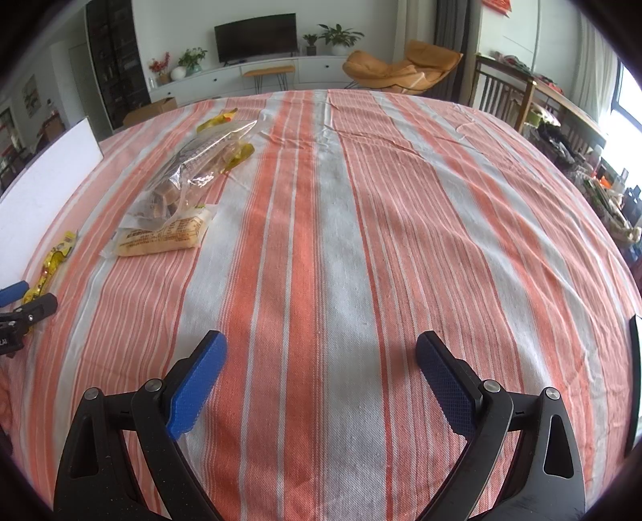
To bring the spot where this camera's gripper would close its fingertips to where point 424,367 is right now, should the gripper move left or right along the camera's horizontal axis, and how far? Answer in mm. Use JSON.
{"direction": "right", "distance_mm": 47}

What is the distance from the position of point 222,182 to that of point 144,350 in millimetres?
152

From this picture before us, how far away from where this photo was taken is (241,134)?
0.673ft

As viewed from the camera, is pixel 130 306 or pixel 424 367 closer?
pixel 424 367

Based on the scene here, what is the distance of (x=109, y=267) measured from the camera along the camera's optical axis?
146mm

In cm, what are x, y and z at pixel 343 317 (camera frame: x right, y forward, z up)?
(1.3, 12.2, -2.6)

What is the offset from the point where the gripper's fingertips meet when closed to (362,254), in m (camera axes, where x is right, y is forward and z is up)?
(0.026, 0.017, 0.043)

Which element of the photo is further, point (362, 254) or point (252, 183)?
point (252, 183)

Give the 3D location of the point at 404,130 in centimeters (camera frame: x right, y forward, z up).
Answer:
(10.9, 26.3, 16.9)

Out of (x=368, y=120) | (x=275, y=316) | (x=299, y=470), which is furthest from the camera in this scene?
(x=368, y=120)

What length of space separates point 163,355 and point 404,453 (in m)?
0.13

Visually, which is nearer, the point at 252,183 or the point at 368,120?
the point at 252,183

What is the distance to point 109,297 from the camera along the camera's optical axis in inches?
5.09

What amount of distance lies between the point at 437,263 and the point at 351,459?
12.0 cm

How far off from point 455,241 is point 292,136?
20.5cm

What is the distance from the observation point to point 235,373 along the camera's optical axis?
0.10 meters

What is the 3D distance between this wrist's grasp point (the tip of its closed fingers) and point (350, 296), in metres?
0.03

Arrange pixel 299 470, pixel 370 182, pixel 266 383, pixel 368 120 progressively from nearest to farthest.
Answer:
pixel 299 470 → pixel 266 383 → pixel 370 182 → pixel 368 120

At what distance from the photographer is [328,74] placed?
6.278 ft

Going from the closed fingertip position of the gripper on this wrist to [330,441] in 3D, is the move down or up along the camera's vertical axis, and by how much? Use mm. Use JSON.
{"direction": "down", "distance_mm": 39}

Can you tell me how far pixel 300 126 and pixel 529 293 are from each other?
293mm

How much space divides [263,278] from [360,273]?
2.15 inches

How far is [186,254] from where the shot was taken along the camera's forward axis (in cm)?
15.2

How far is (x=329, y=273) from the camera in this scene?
5.47 inches

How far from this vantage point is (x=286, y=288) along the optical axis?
13.3cm

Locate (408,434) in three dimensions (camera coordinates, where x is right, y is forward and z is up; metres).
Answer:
(0.041, 0.086, -0.075)

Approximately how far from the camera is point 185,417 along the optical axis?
6.1 centimetres
